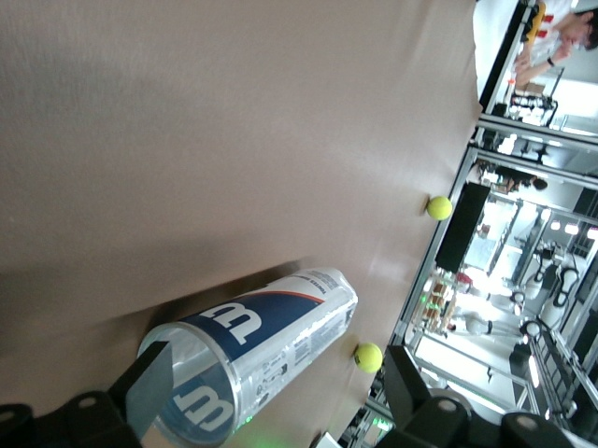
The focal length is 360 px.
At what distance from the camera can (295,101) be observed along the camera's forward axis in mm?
262

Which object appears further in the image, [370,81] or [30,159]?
[370,81]

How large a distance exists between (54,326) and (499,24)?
1.219 metres

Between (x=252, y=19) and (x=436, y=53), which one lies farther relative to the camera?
(x=436, y=53)

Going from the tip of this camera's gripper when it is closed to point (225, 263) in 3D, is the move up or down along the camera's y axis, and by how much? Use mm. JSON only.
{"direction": "up", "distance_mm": 37}

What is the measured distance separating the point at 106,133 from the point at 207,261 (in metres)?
0.111

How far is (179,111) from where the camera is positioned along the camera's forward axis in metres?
0.176

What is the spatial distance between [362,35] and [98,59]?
0.244m

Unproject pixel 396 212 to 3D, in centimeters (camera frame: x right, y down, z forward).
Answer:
(18.4, -3.1, 70.3)

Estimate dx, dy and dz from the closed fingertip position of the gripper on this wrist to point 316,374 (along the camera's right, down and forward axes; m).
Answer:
(0.034, 0.184, 0.441)

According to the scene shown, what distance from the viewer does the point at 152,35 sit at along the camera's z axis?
150 millimetres

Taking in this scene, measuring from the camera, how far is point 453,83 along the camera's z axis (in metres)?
0.731

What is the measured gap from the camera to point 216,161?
0.697 feet

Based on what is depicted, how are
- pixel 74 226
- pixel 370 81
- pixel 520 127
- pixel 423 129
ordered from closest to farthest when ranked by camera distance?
pixel 74 226, pixel 370 81, pixel 423 129, pixel 520 127

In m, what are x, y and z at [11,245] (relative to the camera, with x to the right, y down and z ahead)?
(-0.107, 0.007, 0.132)

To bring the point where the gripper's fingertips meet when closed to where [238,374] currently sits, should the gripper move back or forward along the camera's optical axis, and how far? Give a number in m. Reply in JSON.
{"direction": "forward", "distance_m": 0.023}

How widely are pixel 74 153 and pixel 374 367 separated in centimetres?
84.6

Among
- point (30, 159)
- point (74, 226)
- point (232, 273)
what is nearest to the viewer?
point (30, 159)

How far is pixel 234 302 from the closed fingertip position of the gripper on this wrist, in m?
0.081

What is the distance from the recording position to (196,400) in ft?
0.658

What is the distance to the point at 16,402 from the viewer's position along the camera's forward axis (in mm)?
156

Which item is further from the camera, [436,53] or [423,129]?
[423,129]

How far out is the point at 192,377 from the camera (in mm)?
202

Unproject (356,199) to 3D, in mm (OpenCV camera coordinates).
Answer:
(70, -37, 463)

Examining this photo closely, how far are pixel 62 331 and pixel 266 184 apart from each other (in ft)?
0.510

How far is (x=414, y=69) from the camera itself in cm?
47.8

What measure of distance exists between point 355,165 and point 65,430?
36.5 centimetres
